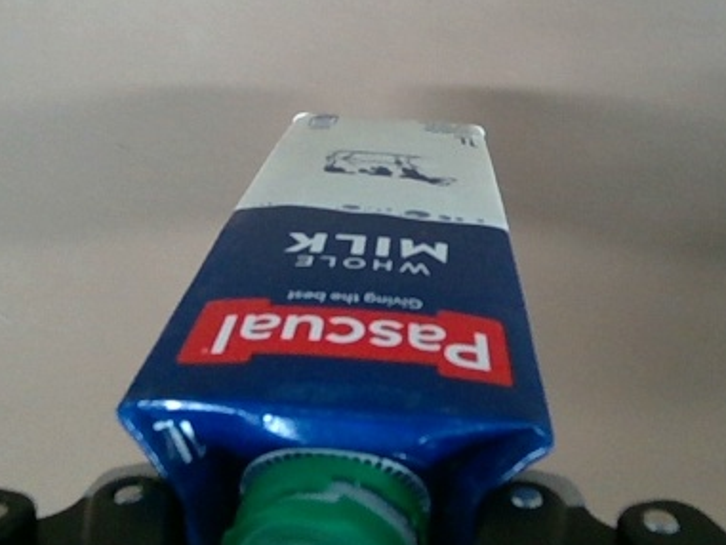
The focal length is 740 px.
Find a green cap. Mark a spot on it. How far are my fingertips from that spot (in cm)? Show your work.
Where the fingertips would meet: at (348, 458), depth: about 16.4 cm
Green cap: at (322, 544), depth: about 11.1 cm
Ahead = object depth - fingertip depth = 11.1 - 16.4 = -5.3 cm
Right of the fingertips: about -0.1 cm
Down from the fingertips: about -0.7 cm
Straight-line distance = sqrt(ahead^2 + right^2 + down^2) = sqrt((-5.3)^2 + (-0.1)^2 + (-0.7)^2) = 5.3 cm
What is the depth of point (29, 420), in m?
0.524
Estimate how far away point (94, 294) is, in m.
0.490
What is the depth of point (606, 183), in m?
0.457
